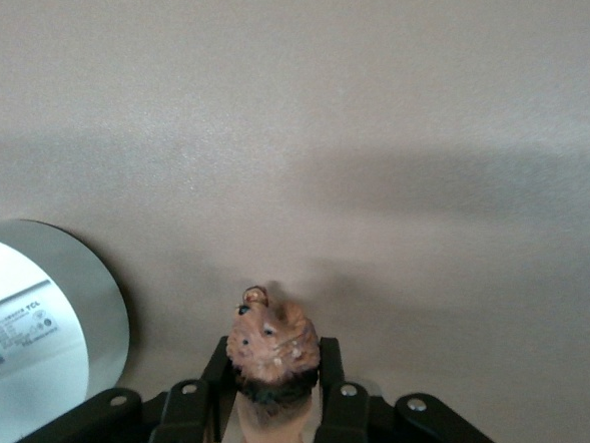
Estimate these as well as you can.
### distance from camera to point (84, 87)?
19.6 centimetres

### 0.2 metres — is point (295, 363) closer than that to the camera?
yes

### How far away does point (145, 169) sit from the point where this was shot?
19.9 centimetres

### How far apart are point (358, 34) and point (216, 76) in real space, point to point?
6.9 centimetres

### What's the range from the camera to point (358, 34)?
17.9 centimetres

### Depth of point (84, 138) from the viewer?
20.0 centimetres

